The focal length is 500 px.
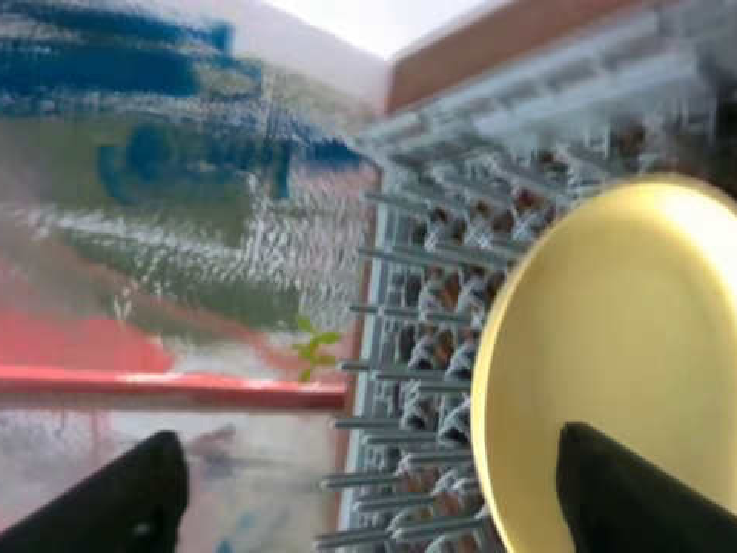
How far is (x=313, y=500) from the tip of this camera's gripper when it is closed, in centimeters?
55.8

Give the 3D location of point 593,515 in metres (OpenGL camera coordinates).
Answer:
(0.037, -0.039, -0.081)

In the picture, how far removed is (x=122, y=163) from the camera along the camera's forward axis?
47.1 cm

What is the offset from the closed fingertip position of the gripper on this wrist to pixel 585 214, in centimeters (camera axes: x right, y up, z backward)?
(9.6, 6.1, -12.1)

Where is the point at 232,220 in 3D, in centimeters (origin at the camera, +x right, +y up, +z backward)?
(-14.6, 6.0, -53.3)

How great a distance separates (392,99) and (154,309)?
14.81 inches

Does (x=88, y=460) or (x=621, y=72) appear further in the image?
(x=88, y=460)

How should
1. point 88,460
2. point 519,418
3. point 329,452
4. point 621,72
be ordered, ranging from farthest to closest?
point 329,452 > point 88,460 > point 621,72 > point 519,418

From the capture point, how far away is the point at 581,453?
0.278 ft

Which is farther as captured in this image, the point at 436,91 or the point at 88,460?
the point at 436,91

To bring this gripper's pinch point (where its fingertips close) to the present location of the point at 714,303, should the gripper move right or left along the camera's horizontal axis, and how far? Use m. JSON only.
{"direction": "right", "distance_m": 0.171}

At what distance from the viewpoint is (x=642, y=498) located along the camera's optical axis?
6.6cm

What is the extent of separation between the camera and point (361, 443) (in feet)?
1.700

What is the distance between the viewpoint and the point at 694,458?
0.234 metres

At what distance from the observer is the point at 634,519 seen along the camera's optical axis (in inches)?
2.68

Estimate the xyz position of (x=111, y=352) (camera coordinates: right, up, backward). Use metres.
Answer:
(-0.247, -0.073, -0.473)

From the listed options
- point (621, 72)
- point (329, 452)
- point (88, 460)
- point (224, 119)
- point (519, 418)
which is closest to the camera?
point (519, 418)

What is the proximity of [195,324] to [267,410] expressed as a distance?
132 mm

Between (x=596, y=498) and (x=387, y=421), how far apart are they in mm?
417

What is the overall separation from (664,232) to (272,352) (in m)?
0.427

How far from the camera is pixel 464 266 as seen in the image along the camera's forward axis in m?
0.441

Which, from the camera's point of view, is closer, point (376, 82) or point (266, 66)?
point (266, 66)

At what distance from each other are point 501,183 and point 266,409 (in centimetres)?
35.5

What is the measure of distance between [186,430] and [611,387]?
16.96 inches

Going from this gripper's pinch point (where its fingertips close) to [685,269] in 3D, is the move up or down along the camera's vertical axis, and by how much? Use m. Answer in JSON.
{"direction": "up", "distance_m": 0.037}

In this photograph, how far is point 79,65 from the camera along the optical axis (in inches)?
17.68

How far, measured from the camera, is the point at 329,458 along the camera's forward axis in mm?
609
